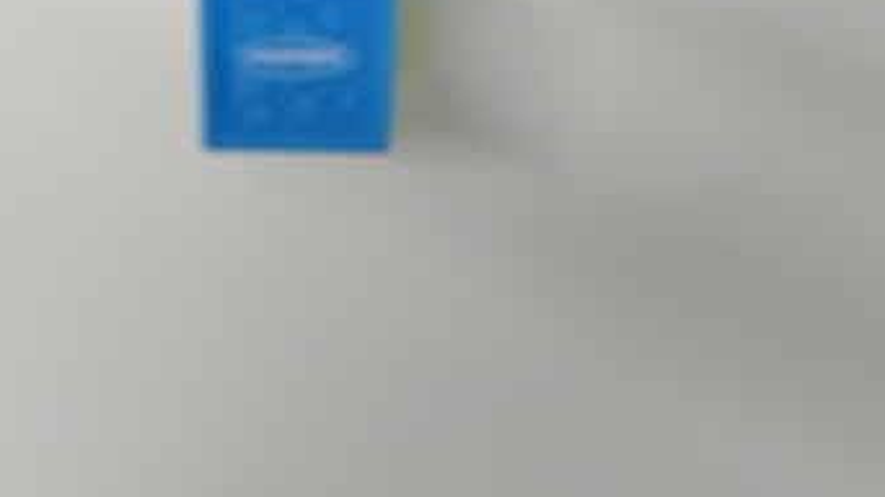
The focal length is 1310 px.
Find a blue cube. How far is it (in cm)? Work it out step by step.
Location: (298, 19)
Edge pixels: (205, 47), (394, 47)
Apparent size = 394 - 205 = 189 px
Physical size: about 5.1 cm
Depth = focal length * physical size / apparent size = 1310 * 5.1 / 189 = 35.3 cm
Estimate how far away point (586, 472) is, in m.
0.50
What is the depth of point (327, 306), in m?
0.49
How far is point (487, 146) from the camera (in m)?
0.47
